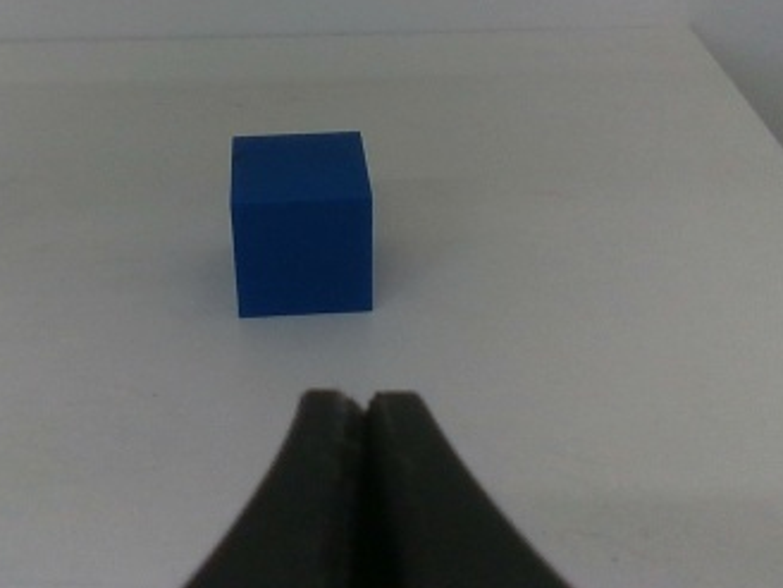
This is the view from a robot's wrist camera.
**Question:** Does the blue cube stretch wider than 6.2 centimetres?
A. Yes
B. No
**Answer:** B.

